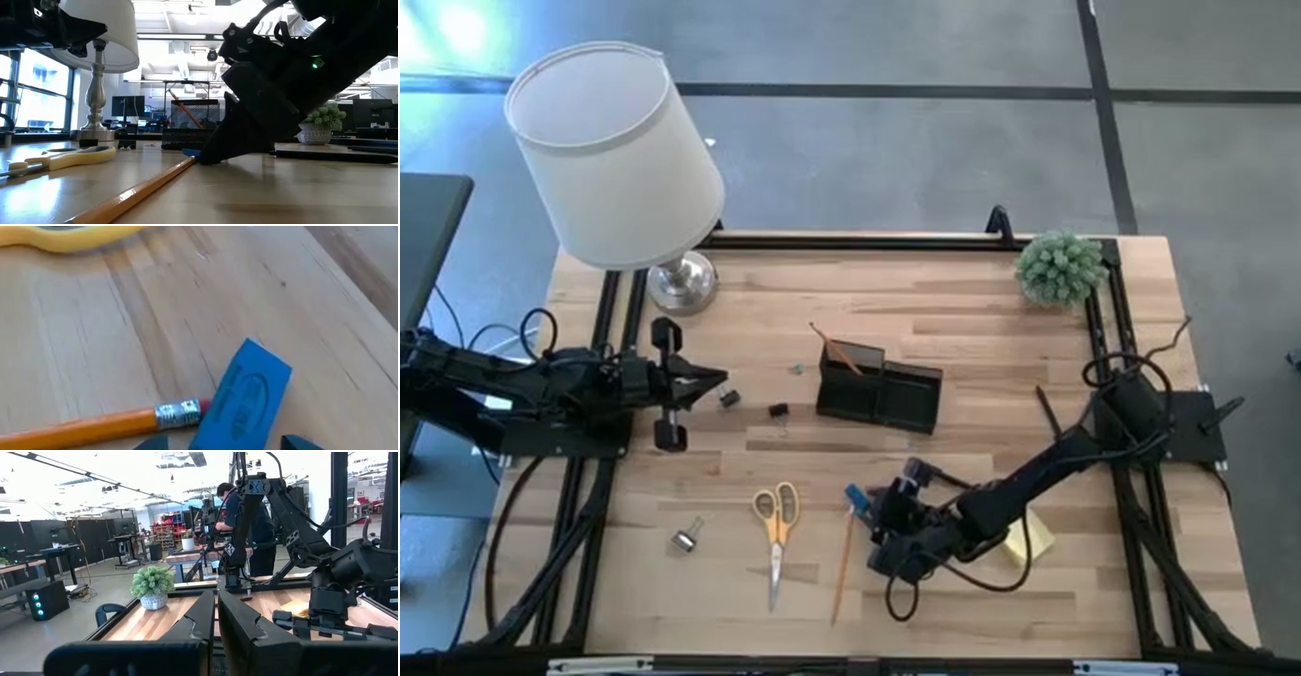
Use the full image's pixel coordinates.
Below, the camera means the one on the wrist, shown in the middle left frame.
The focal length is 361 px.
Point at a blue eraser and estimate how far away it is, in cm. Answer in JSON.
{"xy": [235, 417], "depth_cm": 11.0}
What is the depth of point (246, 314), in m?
0.14
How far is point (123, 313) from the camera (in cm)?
14.1
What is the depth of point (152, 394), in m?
0.12
